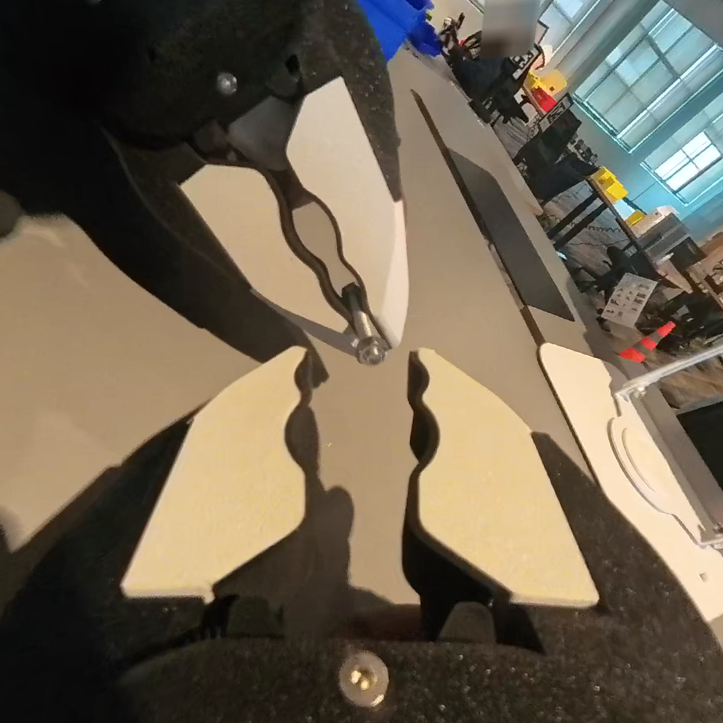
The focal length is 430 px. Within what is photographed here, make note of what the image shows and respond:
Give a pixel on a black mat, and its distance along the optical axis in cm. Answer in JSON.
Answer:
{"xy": [506, 234], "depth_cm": 49.5}

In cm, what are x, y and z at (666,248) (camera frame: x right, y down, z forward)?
(246.9, -89.2, 348.1)

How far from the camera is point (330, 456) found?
18.9 centimetres

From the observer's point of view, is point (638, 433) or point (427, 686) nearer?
point (427, 686)

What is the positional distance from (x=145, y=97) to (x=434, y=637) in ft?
0.70

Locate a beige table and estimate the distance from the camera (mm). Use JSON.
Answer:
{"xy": [17, 366], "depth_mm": 140}

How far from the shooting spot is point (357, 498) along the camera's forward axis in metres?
0.18

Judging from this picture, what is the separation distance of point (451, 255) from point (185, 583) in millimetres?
359

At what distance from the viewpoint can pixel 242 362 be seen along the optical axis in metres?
0.19

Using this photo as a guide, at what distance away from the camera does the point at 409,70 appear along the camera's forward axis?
2.135 ft

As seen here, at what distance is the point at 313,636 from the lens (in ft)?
0.47

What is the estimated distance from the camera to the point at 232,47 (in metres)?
0.13

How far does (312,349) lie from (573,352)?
29.6cm

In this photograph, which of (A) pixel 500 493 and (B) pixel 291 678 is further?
(A) pixel 500 493

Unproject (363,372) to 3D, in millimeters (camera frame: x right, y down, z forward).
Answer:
(2, 7, 232)

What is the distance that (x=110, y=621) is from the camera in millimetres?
56

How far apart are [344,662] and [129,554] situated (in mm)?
37

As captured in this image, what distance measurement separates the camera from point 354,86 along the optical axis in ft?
0.45

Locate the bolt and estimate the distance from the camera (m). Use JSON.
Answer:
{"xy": [362, 324], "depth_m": 0.154}

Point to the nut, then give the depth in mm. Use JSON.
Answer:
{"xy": [370, 355], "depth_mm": 142}

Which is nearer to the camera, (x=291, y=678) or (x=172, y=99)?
(x=291, y=678)

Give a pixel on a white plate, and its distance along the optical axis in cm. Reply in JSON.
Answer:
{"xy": [622, 476], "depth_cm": 33.0}
